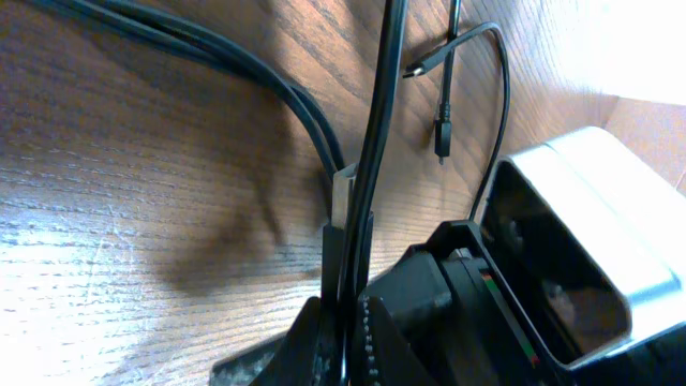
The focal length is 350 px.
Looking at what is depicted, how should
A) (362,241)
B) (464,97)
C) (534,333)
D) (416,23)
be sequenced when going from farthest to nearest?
(464,97), (416,23), (534,333), (362,241)

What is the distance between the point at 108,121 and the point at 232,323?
0.094m

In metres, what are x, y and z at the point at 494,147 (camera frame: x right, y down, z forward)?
(0.132, -0.041, 0.307)

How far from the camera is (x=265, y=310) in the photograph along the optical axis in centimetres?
15.8

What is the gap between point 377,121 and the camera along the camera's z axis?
86mm

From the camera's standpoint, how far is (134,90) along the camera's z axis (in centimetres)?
8.9

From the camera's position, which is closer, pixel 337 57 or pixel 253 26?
pixel 253 26

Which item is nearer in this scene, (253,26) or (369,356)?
(369,356)

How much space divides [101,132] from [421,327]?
0.119 m

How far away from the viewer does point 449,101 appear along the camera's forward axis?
20.8cm

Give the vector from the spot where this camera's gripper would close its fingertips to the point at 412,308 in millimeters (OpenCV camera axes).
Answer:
(24, 6, 26)

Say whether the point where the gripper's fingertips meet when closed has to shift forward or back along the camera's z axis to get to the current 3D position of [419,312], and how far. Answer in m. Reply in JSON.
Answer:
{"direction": "forward", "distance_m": 0.028}

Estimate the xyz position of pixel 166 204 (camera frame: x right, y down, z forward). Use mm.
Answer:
(-55, 3, 106)

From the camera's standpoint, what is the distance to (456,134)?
0.788ft

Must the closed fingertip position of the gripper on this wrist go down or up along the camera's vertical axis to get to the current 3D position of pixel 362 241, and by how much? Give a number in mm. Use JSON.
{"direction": "up", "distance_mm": 21}

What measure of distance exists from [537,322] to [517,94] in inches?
9.60

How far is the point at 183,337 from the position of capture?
12.9cm

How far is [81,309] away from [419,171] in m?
0.179

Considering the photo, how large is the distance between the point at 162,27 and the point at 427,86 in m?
0.139

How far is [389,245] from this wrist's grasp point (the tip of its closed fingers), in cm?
13.4

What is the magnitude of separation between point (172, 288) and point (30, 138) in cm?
6.2

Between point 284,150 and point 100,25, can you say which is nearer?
point 100,25

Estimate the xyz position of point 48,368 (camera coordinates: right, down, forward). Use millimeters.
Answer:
(-84, 50, 98)

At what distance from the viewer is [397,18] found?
0.271 feet

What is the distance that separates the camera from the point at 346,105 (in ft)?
0.491

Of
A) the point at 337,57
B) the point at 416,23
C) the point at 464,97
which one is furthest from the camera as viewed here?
the point at 464,97

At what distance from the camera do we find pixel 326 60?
0.132 metres
